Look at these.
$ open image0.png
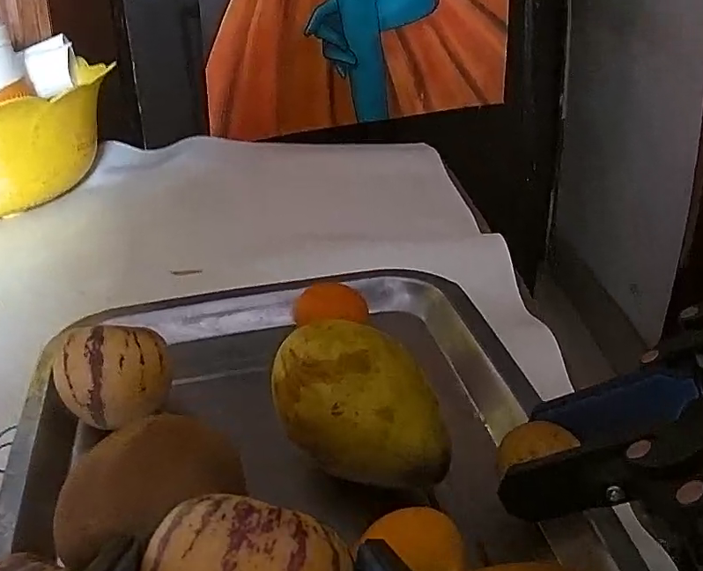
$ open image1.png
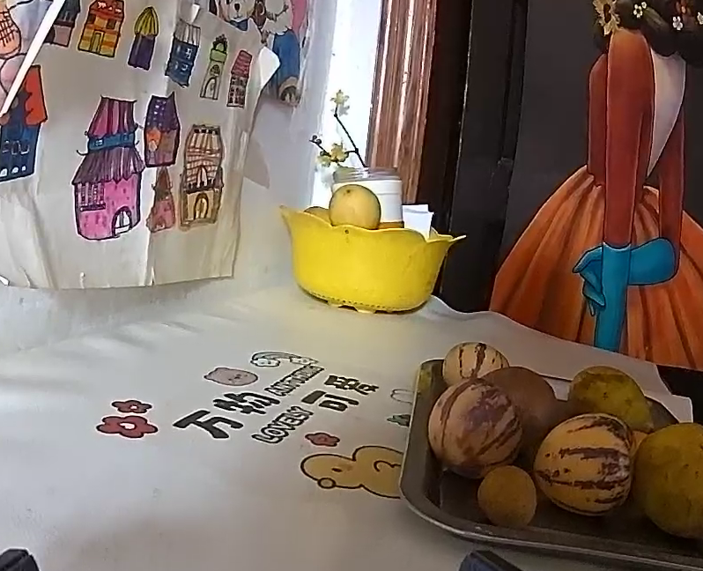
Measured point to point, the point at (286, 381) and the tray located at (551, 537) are 0.239 metres apart.
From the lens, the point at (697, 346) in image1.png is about 1.244 metres away.
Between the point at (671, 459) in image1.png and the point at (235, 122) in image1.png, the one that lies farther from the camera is the point at (235, 122) in image1.png.
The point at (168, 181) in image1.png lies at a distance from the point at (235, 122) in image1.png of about 0.134 metres.
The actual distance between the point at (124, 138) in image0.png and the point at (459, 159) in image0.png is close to 0.616 metres.
